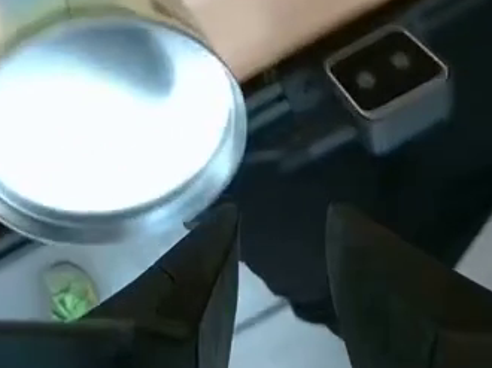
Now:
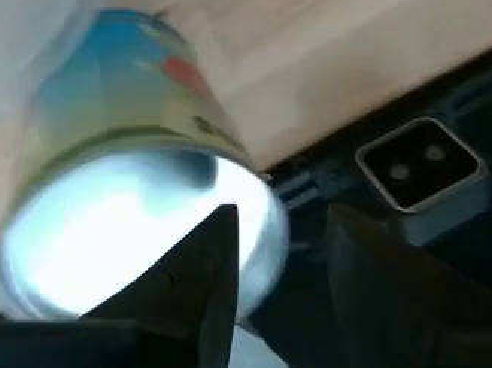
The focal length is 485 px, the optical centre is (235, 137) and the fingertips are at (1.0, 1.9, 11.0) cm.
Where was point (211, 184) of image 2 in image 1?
[170, 71]
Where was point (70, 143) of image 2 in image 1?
[28, 20]
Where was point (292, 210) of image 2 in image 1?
[263, 126]
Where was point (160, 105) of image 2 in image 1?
out of view
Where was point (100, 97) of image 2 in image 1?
out of view
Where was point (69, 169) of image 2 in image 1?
[27, 45]
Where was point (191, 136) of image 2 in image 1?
[148, 15]
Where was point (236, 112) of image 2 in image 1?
[202, 19]
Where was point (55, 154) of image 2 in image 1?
[13, 31]
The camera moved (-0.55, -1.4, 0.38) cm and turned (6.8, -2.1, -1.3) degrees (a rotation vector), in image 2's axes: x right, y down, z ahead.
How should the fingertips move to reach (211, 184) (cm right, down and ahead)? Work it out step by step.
In image 1: (170, 71)
Lens distortion: small
Corrected for the turn = (170, 71) rotated by (-6.8, 2.1, 1.3) degrees = (189, 128)
Shift in y = 128 - 184 = -56 px
Pixels from centre = 128 - 137 = -9 px
Depth = (focal length · move down - pixels from centre · move ahead) / shift = (485 · (-1.4) - (-9) · 0.38) / (-56) = (-679 - (-3.42)) / (-56) = -675.58 / (-56) = 12.1 cm
Right of the camera = (x - centre x) · depth / focal length = (211 - 235) · 12.1 / 485 = -0.6 cm
Down from the camera = (y - centre y) · depth / focal length = (184 - 137) · 12.1 / 485 = 1.2 cm
Offset = (right, down, depth) - fingertips = (-0.6, 1.2, 12.1) - (1.0, 1.9, 11.0) = (-1.6, -0.7, 1.1) cm
Would the fingertips close on that exact spot? maybe
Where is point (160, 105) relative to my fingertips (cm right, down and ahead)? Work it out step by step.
In image 1: out of view, so can't triangulate
Estimated depth ≈ 11.9 cm
Right of the camera = (x - centre x) · depth / focal length = (160 - 235) · 11.9 / 485 = -1.8 cm
Down from the camera = (y - centre y) · depth / focal length = (105 - 137) · 11.9 / 485 = -0.8 cm
Offset = (right, down, depth) - fingertips = (-1.8, -0.8, 11.9) - (1.0, 1.9, 11.0) = (-2.8, -2.7, 0.9) cm
Would the fingertips close on that exact spot? no
